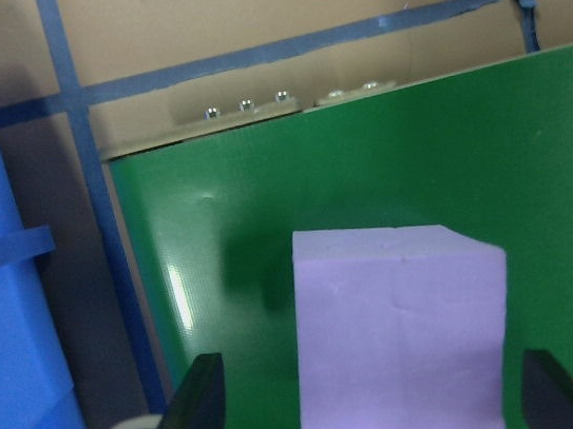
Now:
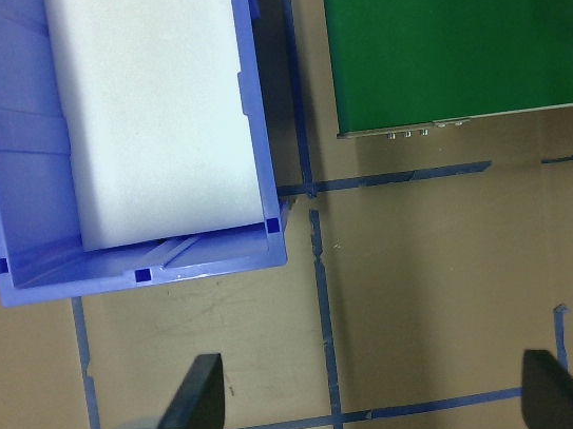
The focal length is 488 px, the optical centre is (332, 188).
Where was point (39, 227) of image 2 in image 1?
out of view
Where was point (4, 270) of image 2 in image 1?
out of view
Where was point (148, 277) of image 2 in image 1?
out of view
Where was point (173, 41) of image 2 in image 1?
out of view
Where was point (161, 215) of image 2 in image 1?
out of view
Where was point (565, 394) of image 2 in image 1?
on the gripper
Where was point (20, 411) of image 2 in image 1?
out of view
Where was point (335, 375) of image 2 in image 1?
out of view
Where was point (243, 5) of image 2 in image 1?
out of view
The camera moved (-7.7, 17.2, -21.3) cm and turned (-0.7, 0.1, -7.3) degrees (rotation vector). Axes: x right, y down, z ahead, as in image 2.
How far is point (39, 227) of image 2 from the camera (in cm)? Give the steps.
In image 1: out of view, so can't triangulate
Depth: about 38.0 cm
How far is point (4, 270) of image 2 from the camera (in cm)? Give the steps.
In image 1: out of view, so can't triangulate
Depth: about 34.0 cm
